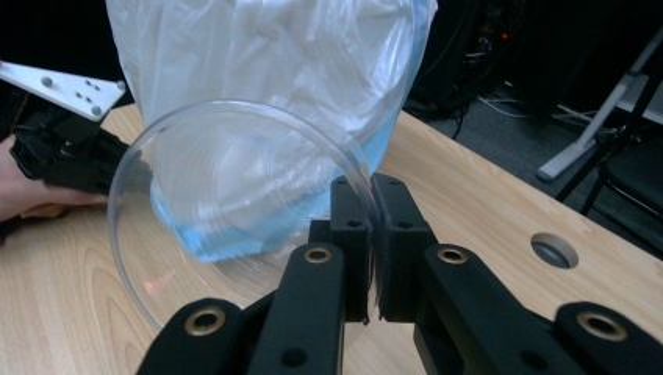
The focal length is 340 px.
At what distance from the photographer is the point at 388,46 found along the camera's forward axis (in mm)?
209

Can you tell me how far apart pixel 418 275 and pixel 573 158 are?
5.947 feet

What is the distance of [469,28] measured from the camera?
1461mm

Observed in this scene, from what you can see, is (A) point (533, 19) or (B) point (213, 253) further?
(A) point (533, 19)

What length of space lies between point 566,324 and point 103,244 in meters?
0.391

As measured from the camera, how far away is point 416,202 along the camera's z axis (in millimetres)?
417

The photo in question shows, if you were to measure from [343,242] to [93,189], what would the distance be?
32.6 cm

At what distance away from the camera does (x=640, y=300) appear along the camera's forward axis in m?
0.336

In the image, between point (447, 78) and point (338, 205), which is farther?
point (447, 78)

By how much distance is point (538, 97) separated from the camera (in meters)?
1.627

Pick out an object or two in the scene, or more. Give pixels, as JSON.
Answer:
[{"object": "clear plastic lid", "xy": [236, 211]}]

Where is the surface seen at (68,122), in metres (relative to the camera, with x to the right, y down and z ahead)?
(-0.217, -0.053, 0.278)

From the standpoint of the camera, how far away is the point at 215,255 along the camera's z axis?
174mm

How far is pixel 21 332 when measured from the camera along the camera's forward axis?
0.894 feet

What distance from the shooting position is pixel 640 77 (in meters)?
1.348

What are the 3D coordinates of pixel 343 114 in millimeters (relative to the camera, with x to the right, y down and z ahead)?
(8, -46, 215)

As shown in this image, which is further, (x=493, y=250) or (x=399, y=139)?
(x=399, y=139)

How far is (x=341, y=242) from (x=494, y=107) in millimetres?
2066
